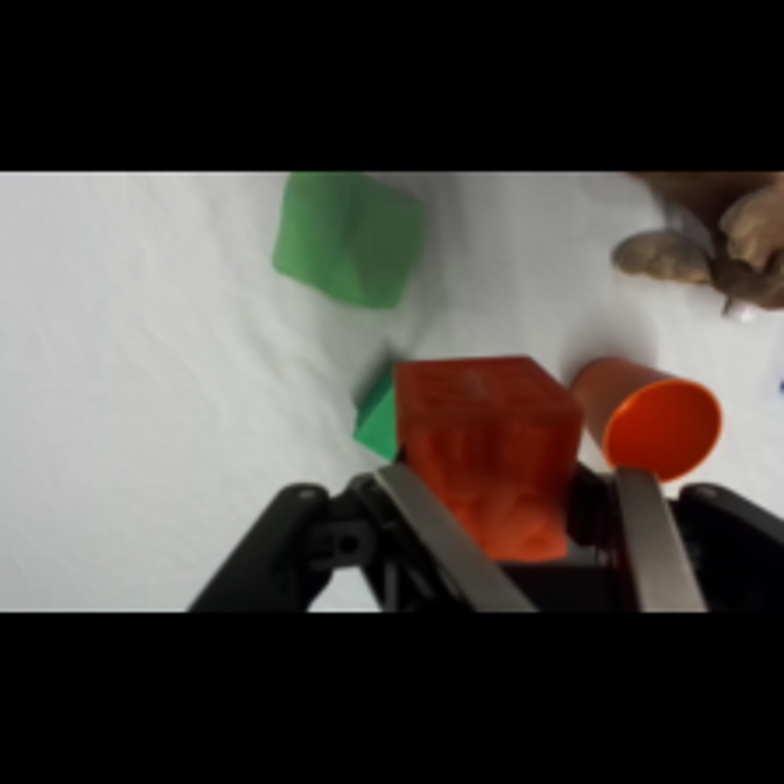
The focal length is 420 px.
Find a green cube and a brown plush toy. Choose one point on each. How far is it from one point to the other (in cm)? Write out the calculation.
Green cube: pixel (351, 239), depth ≈ 26.8 cm
Brown plush toy: pixel (740, 211), depth ≈ 23.8 cm
Difference across the image ≈ 22.1 cm
Depth difference = 26.8 - 23.8 = 3.0 cm
Straight-line distance = √(difference across the image² + depth difference²) = √(22.1² + 3.0²) = 22.3 cm
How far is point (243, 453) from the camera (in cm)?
37.5
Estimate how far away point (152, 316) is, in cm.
33.0
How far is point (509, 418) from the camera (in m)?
0.118
